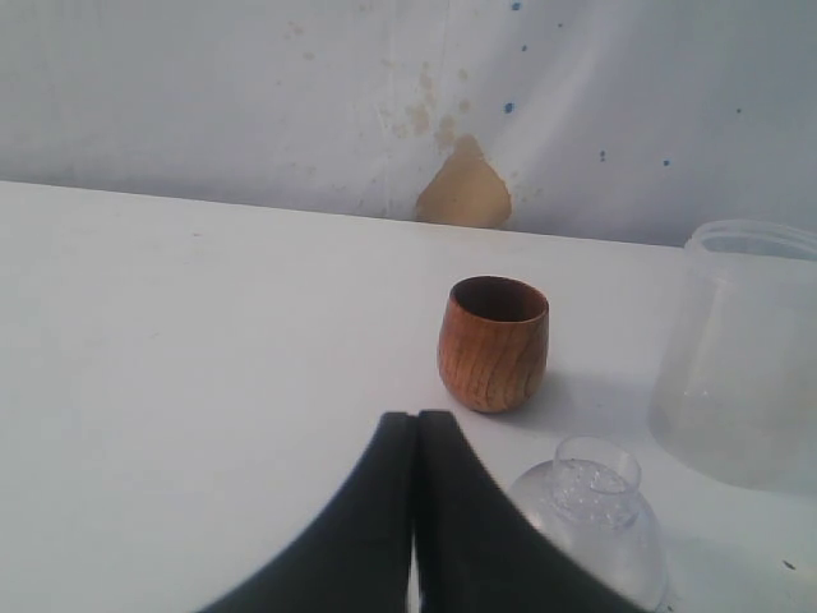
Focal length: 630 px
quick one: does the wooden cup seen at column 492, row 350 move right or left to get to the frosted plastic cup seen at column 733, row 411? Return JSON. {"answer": "right"}
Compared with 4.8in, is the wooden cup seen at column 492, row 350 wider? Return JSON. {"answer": false}
